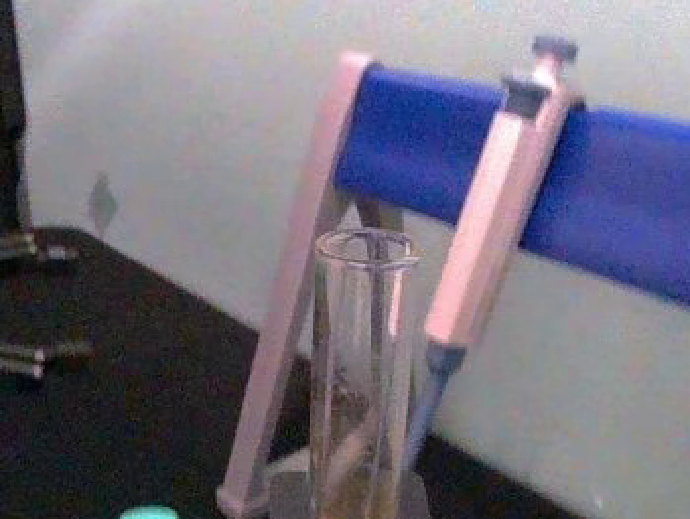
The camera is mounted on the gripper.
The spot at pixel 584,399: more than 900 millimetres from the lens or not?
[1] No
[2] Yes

1

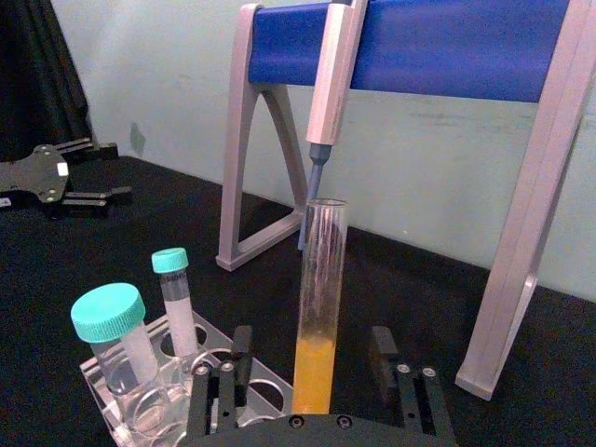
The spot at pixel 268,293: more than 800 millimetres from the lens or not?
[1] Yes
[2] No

2

